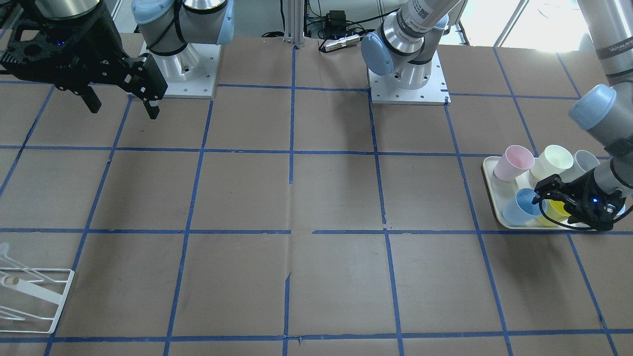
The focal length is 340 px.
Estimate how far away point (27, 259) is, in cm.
78.5
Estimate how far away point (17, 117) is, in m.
0.98
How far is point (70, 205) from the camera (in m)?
0.86
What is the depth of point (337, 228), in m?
0.86
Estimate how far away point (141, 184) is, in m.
0.90
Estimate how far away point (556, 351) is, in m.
0.74
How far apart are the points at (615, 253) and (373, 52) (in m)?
0.80
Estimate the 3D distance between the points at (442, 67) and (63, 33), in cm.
106.4
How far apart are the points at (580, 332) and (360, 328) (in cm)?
49.2
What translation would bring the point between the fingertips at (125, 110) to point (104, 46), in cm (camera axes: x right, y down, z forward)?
3.9, -5.4, -11.7
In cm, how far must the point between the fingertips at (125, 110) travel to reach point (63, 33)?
15.9
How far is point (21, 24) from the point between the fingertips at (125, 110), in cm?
17.5
